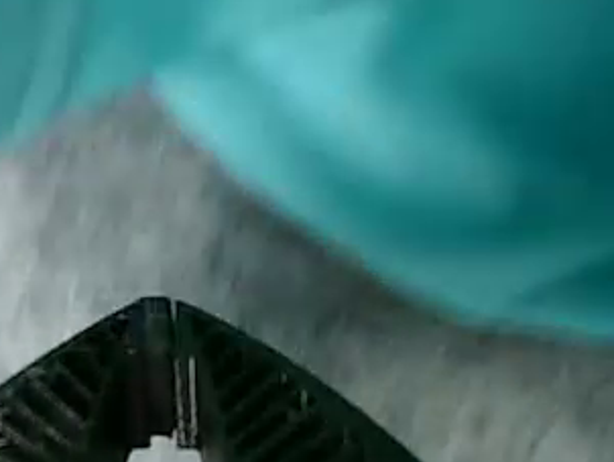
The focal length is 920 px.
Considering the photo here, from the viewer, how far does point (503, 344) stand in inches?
6.52

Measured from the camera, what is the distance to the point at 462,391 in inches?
6.49

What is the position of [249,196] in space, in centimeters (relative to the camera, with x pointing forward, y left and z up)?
(16.4, 1.0, 0.6)

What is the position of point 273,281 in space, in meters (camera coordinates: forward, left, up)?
(0.164, 0.006, -0.009)

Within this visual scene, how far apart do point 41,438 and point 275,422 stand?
0.026m

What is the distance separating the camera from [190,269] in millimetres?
163

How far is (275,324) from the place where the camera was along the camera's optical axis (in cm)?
16.3

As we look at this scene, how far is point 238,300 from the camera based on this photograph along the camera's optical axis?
0.163m

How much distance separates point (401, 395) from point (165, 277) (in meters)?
0.046

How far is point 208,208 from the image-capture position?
0.163m

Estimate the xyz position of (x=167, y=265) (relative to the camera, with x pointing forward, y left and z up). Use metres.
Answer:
(0.163, 0.025, -0.006)

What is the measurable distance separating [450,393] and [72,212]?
7.3cm

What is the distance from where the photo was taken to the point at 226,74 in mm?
149

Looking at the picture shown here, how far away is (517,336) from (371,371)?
26mm

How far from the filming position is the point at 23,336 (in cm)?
16.1

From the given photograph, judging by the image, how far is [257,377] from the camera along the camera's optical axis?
115 mm
